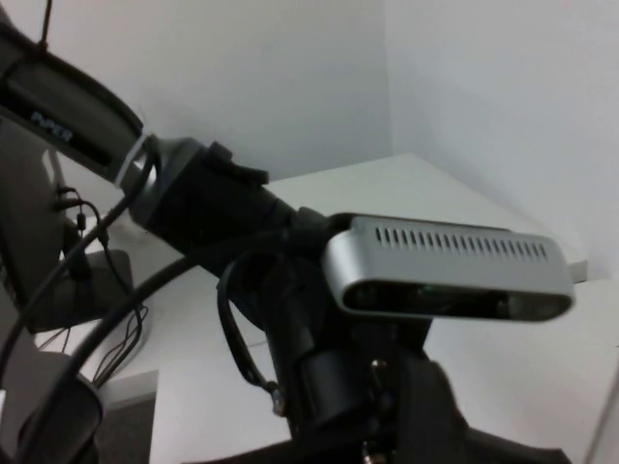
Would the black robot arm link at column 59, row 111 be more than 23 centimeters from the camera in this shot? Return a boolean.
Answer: True
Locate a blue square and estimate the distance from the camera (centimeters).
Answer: I'd need a view that shows the blue square, and this one doesn't.
